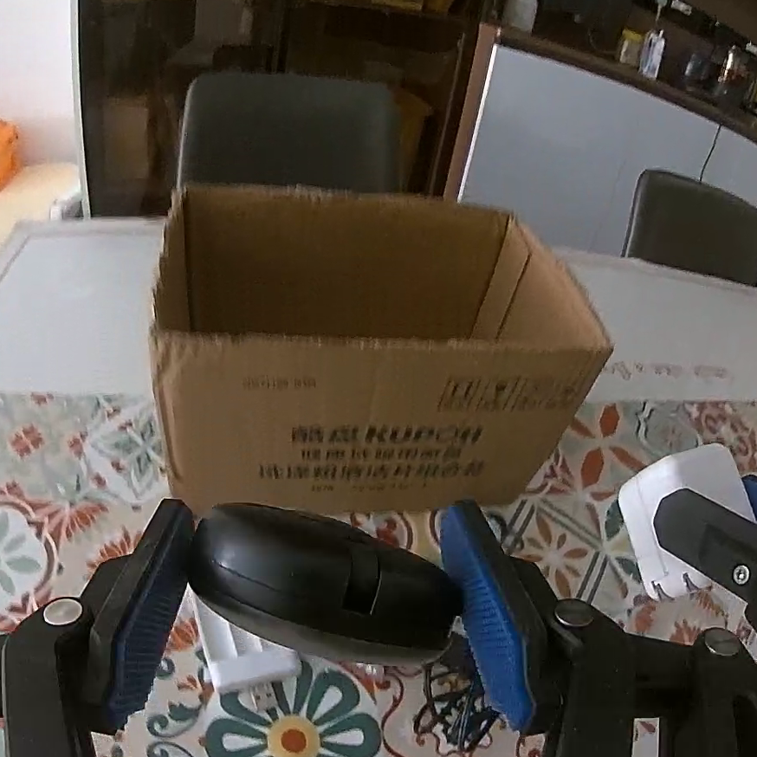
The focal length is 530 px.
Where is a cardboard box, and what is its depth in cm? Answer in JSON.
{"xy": [345, 351], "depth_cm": 22.5}
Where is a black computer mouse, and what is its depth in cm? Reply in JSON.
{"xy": [301, 581], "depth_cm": 9.2}
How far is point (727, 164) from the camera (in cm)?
98.5
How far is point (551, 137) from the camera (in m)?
0.98
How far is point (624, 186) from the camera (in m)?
1.05
